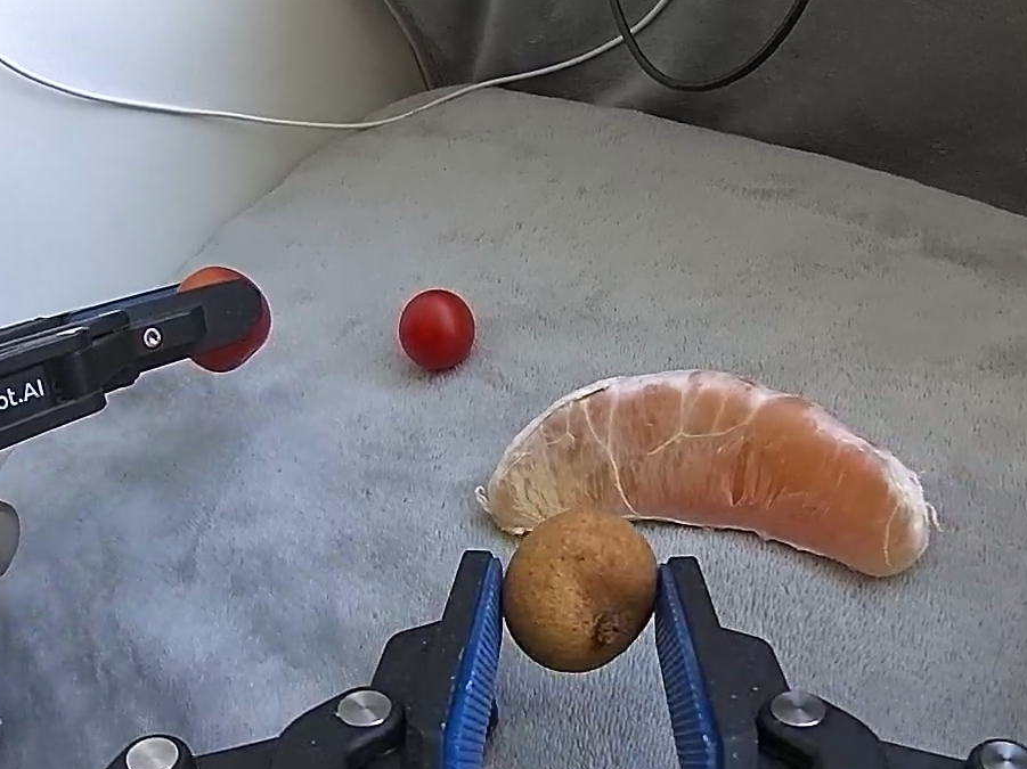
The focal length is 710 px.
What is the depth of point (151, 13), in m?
0.255
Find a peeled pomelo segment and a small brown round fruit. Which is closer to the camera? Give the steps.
Peeled pomelo segment: pixel (712, 469), depth ≈ 16.6 cm
Small brown round fruit: pixel (580, 605), depth ≈ 11.0 cm
Compare the depths: 11.0 < 16.6
Closer: small brown round fruit
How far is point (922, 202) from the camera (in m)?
0.221
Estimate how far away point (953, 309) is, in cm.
18.9
